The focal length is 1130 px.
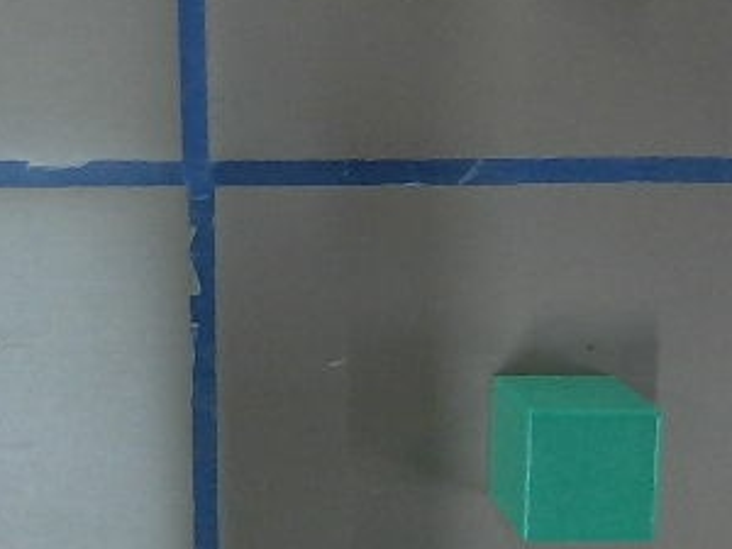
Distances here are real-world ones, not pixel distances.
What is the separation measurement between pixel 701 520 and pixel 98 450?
24.4 centimetres

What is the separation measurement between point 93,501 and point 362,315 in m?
0.127

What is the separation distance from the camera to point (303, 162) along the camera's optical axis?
424 millimetres

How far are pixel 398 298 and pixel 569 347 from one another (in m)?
0.071

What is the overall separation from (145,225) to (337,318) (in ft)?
0.268

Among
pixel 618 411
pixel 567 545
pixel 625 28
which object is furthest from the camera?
pixel 567 545

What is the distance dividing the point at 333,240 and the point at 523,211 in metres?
0.074

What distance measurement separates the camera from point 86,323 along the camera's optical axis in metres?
0.422

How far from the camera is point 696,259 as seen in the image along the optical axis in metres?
0.453

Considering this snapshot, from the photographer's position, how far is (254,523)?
1.460 feet

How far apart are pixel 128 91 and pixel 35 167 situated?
4.4 cm

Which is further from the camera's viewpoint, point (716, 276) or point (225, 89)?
point (716, 276)

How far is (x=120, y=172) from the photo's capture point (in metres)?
0.414

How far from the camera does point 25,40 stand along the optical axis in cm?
40.1

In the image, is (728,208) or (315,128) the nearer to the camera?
(315,128)

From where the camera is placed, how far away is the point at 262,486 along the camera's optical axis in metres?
0.443

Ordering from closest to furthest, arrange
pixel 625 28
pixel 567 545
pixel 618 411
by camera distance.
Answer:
pixel 618 411 < pixel 625 28 < pixel 567 545

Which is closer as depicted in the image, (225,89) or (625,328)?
(225,89)

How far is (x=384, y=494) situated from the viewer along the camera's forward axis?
17.74 inches

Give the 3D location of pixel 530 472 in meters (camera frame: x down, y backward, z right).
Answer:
(0.069, -0.405, 0.057)

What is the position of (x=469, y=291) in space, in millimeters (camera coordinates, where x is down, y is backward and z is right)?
(7, -442, 40)

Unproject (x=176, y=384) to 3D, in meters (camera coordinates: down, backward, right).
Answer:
(0.042, -0.431, -0.073)

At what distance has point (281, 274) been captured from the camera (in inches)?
16.92
